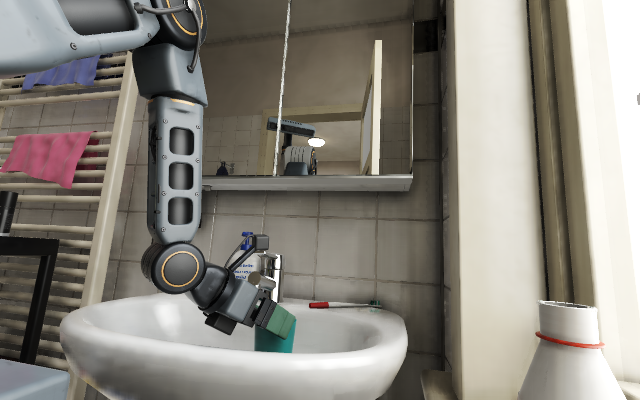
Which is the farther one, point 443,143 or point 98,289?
point 98,289

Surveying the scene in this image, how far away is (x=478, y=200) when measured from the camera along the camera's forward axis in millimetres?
468

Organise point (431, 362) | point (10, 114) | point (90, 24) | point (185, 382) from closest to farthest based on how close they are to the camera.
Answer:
1. point (90, 24)
2. point (185, 382)
3. point (431, 362)
4. point (10, 114)

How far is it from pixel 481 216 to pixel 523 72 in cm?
24.5

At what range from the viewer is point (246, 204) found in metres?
0.839

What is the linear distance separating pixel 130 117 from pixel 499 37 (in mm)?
946

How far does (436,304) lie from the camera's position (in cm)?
68.3

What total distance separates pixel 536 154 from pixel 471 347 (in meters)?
0.304

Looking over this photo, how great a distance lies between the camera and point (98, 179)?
3.211ft

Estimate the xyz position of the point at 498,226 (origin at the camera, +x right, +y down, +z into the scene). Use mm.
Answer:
(268, 40, 455)

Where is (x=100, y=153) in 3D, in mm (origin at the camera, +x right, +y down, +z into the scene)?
(-723, -153, 998)

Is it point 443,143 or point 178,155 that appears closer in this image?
point 178,155

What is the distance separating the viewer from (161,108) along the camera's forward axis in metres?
0.393

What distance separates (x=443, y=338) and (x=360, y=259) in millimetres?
245

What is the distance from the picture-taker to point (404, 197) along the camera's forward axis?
74.3 cm

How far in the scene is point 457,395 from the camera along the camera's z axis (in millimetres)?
457

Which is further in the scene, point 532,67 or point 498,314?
point 532,67

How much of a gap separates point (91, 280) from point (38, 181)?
51.8cm

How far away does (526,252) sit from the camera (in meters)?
0.440

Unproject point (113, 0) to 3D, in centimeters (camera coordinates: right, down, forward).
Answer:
(-21.4, -20.7, 31.5)

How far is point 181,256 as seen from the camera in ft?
1.308

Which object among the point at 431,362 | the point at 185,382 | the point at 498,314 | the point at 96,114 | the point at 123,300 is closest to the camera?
the point at 185,382

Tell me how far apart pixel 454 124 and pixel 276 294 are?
0.503 meters
